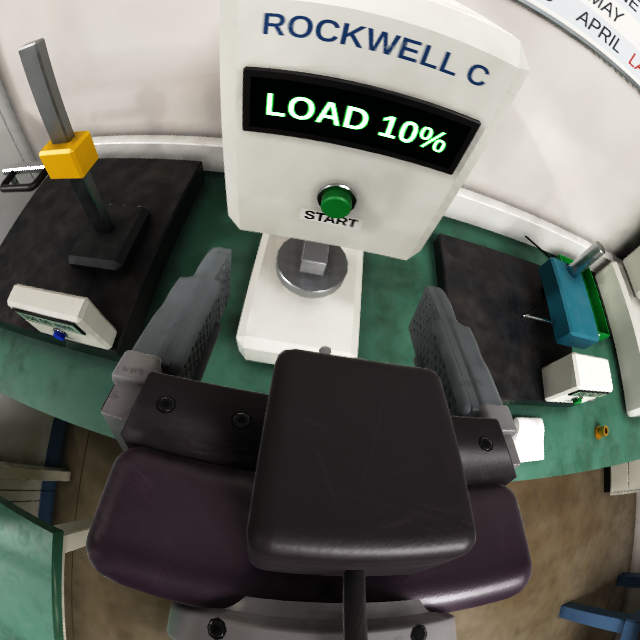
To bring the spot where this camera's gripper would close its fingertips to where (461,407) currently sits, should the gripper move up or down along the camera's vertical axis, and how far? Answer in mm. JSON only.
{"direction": "down", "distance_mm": 44}

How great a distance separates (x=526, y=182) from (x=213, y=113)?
0.832 m

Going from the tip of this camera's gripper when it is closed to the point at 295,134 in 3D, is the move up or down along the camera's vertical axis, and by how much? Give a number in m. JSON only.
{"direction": "up", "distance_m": 0.100}

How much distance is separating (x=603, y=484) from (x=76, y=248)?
9.349ft

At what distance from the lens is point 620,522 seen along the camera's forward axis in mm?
1269

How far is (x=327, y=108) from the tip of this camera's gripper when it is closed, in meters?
0.106

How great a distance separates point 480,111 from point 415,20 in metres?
0.066

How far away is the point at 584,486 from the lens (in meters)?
1.378

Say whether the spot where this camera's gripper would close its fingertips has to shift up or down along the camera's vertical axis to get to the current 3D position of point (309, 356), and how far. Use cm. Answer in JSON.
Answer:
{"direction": "down", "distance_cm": 2.1}

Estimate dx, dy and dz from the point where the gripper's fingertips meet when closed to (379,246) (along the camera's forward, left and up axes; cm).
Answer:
(11.3, -4.8, 4.8)

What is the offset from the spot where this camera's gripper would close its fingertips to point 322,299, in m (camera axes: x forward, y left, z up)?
(0.389, -0.001, 0.020)

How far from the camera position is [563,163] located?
61.1 centimetres

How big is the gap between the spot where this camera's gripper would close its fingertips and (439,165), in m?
0.115

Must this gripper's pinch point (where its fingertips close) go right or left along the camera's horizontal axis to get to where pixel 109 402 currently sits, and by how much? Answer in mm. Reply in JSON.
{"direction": "left", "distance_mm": 59}

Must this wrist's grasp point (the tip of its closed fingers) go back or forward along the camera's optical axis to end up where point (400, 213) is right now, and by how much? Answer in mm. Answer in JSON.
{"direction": "forward", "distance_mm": 75}

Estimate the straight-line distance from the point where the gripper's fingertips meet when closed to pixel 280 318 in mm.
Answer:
368

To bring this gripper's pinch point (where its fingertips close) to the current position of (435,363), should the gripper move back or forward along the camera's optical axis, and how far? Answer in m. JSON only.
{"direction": "back", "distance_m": 0.028}

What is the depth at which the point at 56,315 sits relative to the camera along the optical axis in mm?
359

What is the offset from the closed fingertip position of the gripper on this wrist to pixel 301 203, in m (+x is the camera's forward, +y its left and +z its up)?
(0.078, 0.017, 0.074)

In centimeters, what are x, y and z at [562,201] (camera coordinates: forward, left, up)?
(71.9, -71.1, 34.7)
